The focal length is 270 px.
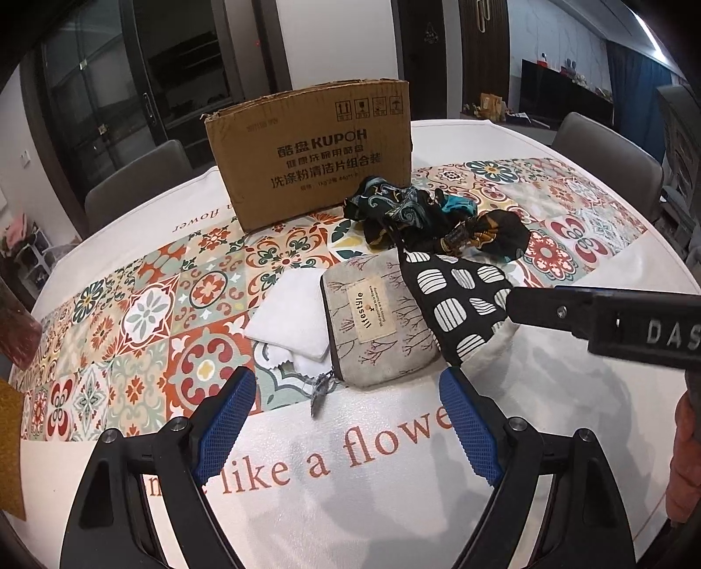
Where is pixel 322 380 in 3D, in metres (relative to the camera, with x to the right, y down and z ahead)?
(-0.018, 0.060, 0.188)

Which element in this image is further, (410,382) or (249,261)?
(249,261)

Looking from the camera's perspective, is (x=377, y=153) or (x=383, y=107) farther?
(x=377, y=153)

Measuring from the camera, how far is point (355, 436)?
161mm

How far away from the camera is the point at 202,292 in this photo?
0.874 feet

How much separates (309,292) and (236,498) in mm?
180

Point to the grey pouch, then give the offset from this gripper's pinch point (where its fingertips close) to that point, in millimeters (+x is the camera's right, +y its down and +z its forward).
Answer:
[377,323], offset (22, -16, 62)

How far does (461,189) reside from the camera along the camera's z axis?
343 millimetres

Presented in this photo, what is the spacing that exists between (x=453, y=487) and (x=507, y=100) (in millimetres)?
3371

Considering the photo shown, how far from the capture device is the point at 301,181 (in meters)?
0.29

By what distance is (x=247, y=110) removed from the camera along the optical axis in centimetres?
20.9

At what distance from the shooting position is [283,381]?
19.2 centimetres

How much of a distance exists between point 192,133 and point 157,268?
127.56 inches

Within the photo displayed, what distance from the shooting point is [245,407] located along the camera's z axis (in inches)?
3.97

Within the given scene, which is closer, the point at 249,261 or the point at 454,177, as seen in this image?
the point at 249,261

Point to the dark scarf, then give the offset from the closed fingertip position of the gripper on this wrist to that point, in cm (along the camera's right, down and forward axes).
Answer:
[420,214], offset (6.7, -11.1, 10.3)

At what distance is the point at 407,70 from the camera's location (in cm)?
250.2

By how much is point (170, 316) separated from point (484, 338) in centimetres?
29.2

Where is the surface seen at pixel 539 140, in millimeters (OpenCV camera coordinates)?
(2091, -1713, 1988)

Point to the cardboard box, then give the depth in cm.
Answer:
(313, 153), 27.0 cm
